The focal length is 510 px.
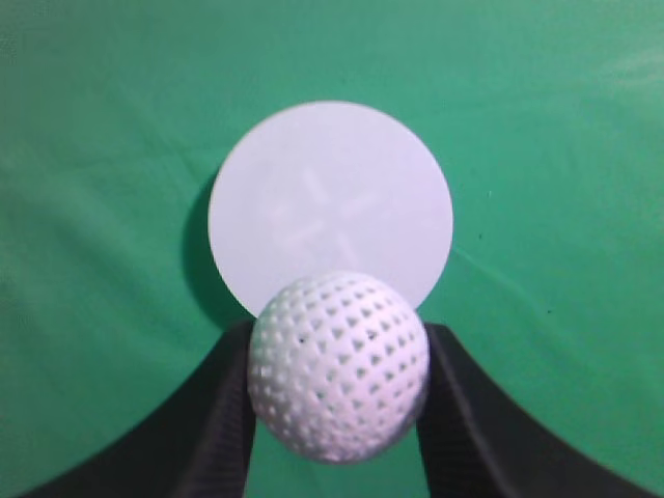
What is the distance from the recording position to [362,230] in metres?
0.248

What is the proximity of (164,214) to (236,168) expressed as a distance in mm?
48

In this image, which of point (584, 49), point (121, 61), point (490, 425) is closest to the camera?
point (490, 425)

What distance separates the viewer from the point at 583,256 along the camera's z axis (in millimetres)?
238

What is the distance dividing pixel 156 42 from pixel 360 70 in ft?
0.377

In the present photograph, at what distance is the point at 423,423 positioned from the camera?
0.345ft

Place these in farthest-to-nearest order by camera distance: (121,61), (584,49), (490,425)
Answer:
1. (121,61)
2. (584,49)
3. (490,425)

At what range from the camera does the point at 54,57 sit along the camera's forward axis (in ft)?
0.952

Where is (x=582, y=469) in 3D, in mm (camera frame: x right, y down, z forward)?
(33, 31, 67)

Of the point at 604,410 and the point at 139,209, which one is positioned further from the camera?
the point at 139,209

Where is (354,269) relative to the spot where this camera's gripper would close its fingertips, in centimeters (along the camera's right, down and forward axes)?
(0.8, -1.4, 12.6)

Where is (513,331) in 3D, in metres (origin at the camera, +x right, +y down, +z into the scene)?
(0.084, 0.046, 0.238)

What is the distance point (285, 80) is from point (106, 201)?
0.378 feet

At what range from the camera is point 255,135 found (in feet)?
0.839

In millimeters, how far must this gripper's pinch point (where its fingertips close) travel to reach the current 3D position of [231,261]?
139

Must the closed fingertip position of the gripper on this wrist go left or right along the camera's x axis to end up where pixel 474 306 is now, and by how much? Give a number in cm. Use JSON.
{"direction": "right", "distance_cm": 6.5}

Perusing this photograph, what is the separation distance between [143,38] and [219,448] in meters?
0.265

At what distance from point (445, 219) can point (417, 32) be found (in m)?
0.099

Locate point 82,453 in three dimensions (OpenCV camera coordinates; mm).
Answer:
(-124, 111, 257)

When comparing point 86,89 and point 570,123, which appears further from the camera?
point 86,89

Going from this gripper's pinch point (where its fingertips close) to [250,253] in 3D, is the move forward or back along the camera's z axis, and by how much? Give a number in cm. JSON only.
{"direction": "forward", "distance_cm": 12.9}

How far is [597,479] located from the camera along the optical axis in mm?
64

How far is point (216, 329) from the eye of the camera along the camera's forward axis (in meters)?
0.257

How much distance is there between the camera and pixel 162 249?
0.266 meters

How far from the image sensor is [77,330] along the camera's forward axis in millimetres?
265

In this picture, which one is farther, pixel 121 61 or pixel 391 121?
pixel 121 61

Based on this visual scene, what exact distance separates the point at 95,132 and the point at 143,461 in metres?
0.251
